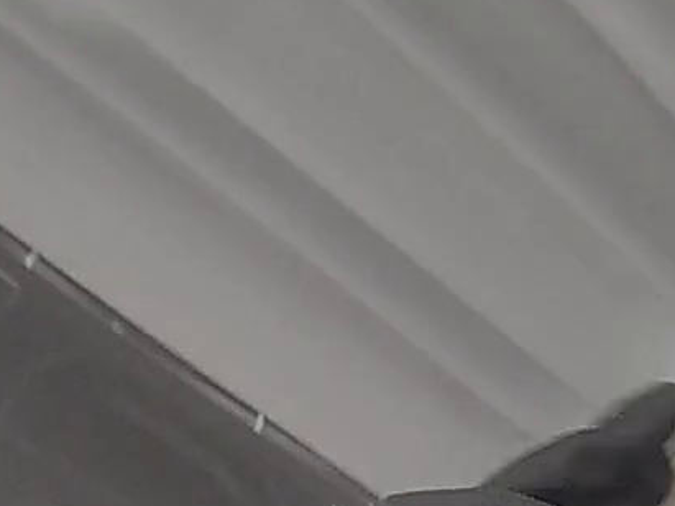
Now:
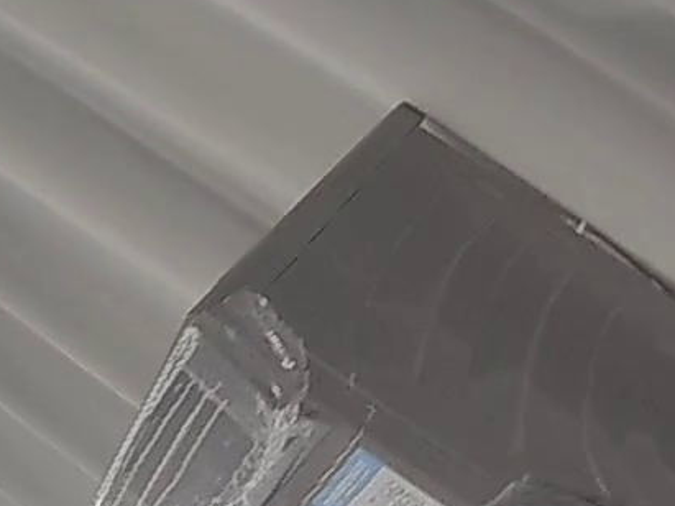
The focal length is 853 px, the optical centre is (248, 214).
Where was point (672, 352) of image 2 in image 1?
[110, 407]
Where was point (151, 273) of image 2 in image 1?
out of view
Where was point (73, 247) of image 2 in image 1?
out of view
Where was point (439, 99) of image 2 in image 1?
out of view
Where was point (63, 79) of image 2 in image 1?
out of view
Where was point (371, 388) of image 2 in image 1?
out of view
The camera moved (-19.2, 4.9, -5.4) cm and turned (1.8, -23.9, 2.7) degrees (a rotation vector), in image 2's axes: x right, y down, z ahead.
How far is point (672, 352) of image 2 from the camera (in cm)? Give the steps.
Match in image 1: (110, 407)
Lens distortion: too large to triangulate
Estimated depth ≈ 67.7 cm
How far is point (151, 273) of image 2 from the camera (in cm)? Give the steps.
Match in image 1: out of view, so can't triangulate
Estimated depth ≈ 111.3 cm
